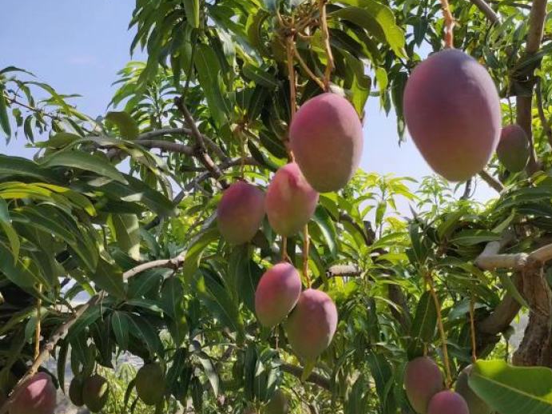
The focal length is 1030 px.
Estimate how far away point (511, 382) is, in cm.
108.1
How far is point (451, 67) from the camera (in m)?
0.959
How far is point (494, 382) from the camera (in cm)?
108.0
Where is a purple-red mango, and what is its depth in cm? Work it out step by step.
Pixel: (454, 113)
Edge pixels: (442, 50), (463, 180)
Size in the image = sqrt((463 - 442)^2 + (180 - 50)^2) = 132 px
Actual size: about 12.3 cm
Depth = focal length * actual size / size in the image = 1030 * 12.3 / 132 = 96.0 cm
